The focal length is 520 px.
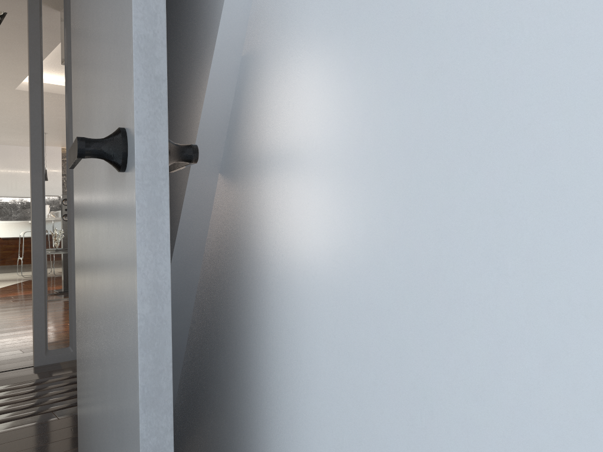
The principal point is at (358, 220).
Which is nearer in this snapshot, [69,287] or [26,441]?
[26,441]

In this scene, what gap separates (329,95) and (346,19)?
3.2 inches

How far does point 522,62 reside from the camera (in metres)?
0.36

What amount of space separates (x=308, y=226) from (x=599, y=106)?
1.28 ft

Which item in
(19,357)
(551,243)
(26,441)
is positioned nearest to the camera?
(551,243)

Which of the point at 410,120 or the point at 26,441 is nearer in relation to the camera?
the point at 410,120

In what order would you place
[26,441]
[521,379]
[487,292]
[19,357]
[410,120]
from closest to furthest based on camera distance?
1. [521,379]
2. [487,292]
3. [410,120]
4. [26,441]
5. [19,357]

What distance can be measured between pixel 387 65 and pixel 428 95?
0.07m

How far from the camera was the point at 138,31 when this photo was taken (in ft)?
2.10

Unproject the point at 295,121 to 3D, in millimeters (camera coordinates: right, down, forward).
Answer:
(-79, -126, 658)

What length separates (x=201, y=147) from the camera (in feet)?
2.88

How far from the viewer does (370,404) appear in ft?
1.72

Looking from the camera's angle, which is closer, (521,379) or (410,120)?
(521,379)

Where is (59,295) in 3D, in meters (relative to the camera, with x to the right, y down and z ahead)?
(-1.92, 0.48, 3.31)

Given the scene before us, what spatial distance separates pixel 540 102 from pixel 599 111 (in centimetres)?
4

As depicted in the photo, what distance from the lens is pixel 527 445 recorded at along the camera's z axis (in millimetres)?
357

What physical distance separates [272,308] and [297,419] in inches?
6.0

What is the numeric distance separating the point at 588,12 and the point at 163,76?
520mm

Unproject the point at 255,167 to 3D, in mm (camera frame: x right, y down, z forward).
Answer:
(-155, -80, 780)

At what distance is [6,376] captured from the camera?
3009mm

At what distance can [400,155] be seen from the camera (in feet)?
1.56

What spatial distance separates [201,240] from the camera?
1.00 metres

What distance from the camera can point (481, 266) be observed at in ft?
1.28
